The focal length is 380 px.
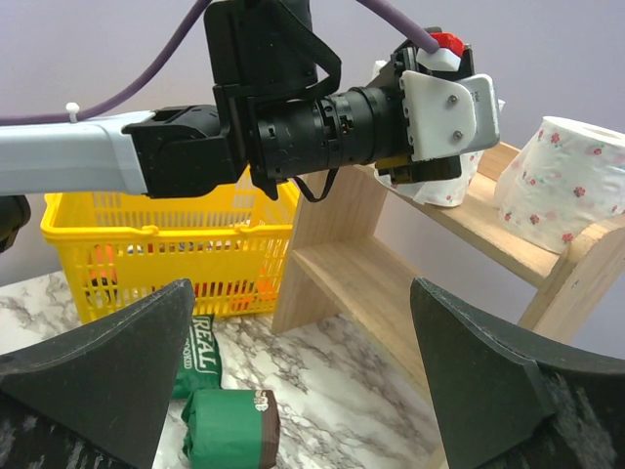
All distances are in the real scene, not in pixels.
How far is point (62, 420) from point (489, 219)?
435mm

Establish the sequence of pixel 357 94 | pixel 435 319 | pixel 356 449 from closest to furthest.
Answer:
pixel 435 319 < pixel 357 94 < pixel 356 449

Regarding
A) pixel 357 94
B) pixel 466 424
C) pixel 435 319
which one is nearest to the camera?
pixel 466 424

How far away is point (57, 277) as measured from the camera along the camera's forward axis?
806mm

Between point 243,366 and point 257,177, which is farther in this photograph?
point 243,366

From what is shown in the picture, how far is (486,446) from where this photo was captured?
84 millimetres

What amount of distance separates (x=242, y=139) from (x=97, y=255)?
450 millimetres

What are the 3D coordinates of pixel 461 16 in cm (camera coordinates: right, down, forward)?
(26.0, -39.2, 67.5)

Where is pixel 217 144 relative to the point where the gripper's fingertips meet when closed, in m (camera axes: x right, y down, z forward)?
(-0.061, -0.083, 0.114)

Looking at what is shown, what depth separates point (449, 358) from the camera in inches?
4.17

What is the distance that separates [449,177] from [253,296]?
1.906 ft

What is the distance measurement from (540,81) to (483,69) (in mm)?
100

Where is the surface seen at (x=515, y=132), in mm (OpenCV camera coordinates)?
(344, -179, 654)

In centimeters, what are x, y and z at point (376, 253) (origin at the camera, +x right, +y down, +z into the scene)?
(11.7, 3.2, 73.7)

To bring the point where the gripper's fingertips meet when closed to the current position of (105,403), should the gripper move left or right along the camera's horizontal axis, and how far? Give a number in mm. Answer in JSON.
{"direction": "left", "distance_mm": 42}

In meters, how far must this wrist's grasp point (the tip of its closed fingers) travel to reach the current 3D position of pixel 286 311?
0.641

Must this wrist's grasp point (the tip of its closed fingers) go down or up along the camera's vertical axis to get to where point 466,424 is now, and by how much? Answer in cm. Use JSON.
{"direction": "down", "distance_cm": 2.7}

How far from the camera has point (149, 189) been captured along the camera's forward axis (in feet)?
0.951

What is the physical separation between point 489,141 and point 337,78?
0.111 metres

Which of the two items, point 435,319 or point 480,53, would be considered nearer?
point 435,319

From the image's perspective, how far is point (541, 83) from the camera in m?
0.611

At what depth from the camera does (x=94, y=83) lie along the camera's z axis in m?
0.738

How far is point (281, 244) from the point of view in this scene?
0.722 meters

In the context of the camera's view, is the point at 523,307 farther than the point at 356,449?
Yes

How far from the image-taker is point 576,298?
1.274 ft

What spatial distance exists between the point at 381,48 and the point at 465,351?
0.828 metres

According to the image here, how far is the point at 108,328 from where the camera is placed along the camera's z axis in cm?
9.5
